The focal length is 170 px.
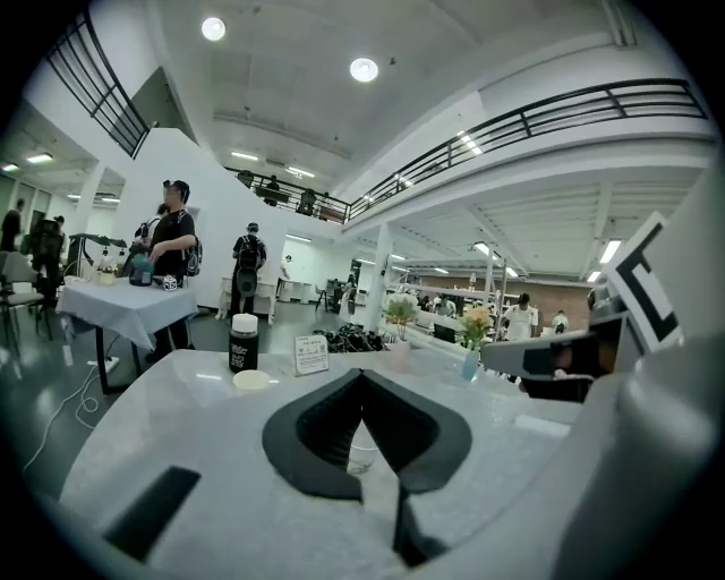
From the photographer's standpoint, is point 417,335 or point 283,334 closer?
point 283,334

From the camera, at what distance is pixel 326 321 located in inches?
157.99

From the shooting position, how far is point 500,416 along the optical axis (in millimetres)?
334

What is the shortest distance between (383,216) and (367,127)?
10.187 ft

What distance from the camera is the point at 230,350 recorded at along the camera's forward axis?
0.376 meters

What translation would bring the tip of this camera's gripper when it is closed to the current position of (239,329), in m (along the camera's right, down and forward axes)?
(-0.332, 0.062, 0.276)

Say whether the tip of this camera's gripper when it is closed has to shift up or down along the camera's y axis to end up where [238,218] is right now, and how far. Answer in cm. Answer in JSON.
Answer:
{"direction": "up", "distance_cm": 130.7}

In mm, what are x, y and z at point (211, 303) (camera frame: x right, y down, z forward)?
(-2682, 318, 2438)

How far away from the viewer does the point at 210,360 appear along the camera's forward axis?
1.250 ft

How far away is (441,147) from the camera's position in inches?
94.56

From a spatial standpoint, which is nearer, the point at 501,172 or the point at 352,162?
the point at 501,172

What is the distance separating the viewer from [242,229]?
8.978 ft

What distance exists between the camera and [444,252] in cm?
476.2

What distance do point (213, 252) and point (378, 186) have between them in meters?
3.971

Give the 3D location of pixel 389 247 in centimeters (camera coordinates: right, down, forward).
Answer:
(52.5, -76.4, 340.3)

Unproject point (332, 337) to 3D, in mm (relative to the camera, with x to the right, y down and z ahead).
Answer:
(-467, 792, 2524)

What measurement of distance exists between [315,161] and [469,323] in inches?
267.31

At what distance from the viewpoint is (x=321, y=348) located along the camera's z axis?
1.738 ft

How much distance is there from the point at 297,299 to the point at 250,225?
3.088 metres

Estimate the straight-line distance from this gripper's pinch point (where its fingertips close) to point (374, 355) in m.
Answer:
0.672

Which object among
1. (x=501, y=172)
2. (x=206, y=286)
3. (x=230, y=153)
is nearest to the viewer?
(x=501, y=172)

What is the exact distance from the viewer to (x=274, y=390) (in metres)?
0.364

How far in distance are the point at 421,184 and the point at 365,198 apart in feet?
8.688

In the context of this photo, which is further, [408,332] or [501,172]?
[408,332]

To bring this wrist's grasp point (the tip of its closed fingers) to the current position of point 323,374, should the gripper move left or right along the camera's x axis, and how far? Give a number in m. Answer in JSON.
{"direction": "left", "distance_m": 0.133}

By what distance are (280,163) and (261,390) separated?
708.9 cm

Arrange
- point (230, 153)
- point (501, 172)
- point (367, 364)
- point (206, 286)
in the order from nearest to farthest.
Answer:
point (367, 364), point (501, 172), point (206, 286), point (230, 153)
